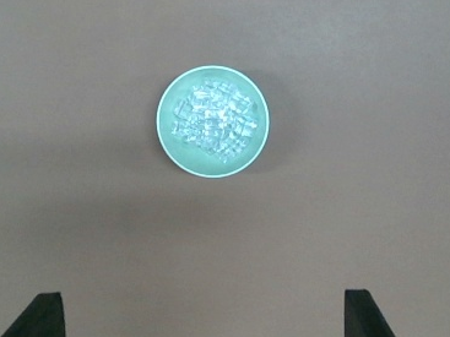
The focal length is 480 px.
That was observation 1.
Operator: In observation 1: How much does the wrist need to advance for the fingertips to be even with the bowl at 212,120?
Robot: 17.3 inches.
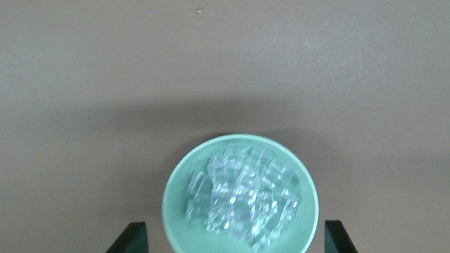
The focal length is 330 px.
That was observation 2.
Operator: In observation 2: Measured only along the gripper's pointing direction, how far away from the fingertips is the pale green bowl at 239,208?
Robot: 5.8 inches.
